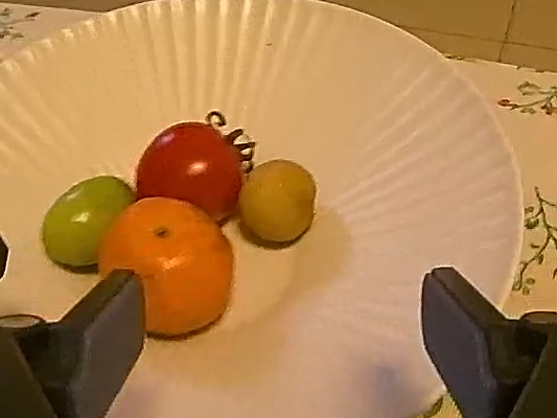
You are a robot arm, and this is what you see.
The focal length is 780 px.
Is pulling the brownish-yellow fruit seen at (279,193) to the left in the photo a way to move it away from the orange seen at (181,254)?
[A] no
[B] yes
A
Using clock directions with 12 straight ahead, is the green fruit seen at (76,222) nearer 9 o'clock or 3 o'clock for someone behind the camera facing the same way?
[A] 3 o'clock
[B] 9 o'clock
B
The arm must reach the red tomato seen at (192,165), starting from the green fruit seen at (76,222); which direction across the image is that, left or right?
[A] right
[B] left
A
A speaker who always confuses left and right asks for 'the left one' of the orange seen at (181,254) and the brownish-yellow fruit seen at (279,193) in this picture. Which do they actually want, the brownish-yellow fruit seen at (279,193) or the orange seen at (181,254)?
[A] the orange
[B] the brownish-yellow fruit
B
